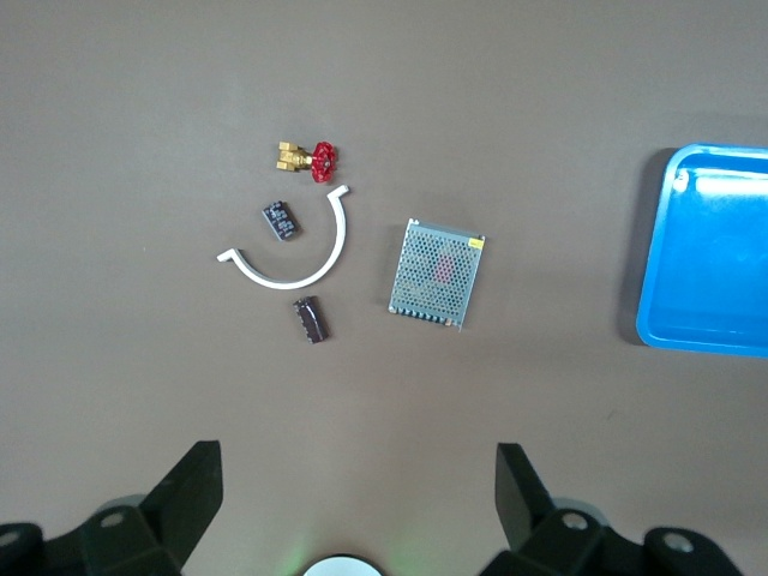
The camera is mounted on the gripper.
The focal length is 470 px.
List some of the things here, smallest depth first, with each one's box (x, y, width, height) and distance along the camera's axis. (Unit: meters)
1. brass valve: [276, 142, 60, 42], 0.595 m
2. black capacitor: [263, 200, 36, 41], 0.608 m
3. white curved handle: [217, 185, 132, 105], 0.621 m
4. blue plastic tray: [637, 144, 131, 214], 0.627 m
5. black capacitor: [294, 296, 35, 47], 0.634 m

